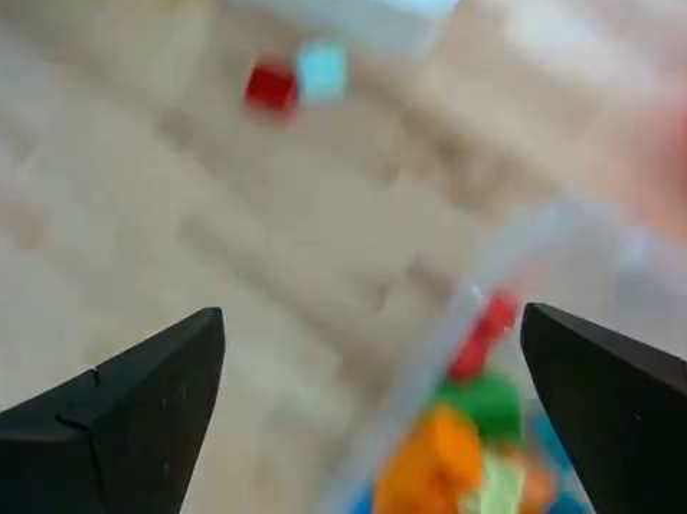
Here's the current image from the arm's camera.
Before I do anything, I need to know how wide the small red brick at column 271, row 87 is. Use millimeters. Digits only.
37
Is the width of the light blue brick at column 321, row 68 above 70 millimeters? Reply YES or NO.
NO
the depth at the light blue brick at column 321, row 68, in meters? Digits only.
0.335
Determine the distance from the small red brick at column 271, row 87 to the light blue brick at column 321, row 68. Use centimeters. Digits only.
3.8
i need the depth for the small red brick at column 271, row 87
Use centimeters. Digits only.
33.4
